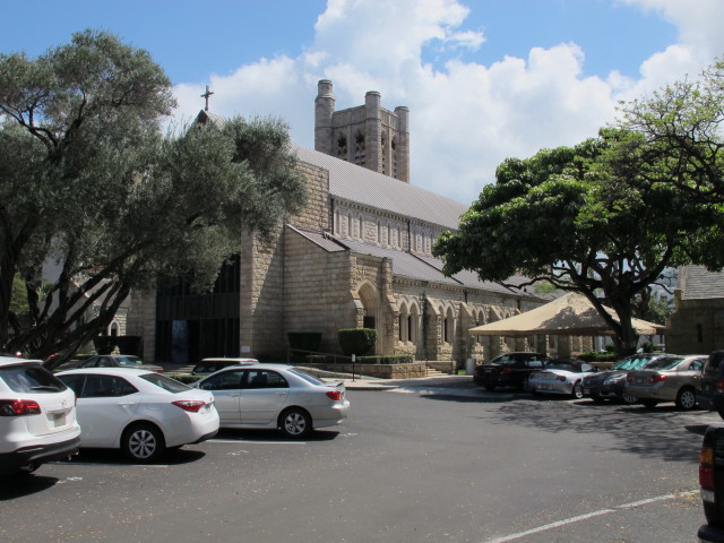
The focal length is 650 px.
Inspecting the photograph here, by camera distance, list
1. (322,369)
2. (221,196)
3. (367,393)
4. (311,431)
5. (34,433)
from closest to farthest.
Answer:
1. (34,433)
2. (311,431)
3. (221,196)
4. (367,393)
5. (322,369)

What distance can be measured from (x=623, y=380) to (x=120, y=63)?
15.8 meters

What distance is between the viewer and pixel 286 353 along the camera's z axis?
33500 millimetres

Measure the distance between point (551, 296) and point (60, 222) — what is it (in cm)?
4655

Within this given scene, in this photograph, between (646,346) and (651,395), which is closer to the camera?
(651,395)

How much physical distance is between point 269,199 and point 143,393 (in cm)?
827

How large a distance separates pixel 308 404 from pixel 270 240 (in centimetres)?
656

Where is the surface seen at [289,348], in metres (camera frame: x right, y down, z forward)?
(-3.55, 3.77, 31.62)

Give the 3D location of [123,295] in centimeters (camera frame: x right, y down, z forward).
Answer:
(-590, 60, 1608)

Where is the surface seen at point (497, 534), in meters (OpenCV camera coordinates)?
(1.25, 2.43, 6.00)

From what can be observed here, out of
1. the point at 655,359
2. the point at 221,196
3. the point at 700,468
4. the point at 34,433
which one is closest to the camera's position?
the point at 700,468

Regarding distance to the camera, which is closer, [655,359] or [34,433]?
[34,433]

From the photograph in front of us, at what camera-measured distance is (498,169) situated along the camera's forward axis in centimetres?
2636

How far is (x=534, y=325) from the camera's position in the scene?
87.4ft

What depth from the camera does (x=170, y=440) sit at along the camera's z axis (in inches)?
370

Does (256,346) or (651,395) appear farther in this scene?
(256,346)

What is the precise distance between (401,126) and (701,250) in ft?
163

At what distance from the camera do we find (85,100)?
14820 millimetres

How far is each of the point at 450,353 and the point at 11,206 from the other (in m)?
28.6

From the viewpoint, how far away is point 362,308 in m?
31.8

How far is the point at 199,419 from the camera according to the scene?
955cm

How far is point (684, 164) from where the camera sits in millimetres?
17484

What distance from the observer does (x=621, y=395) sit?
735 inches
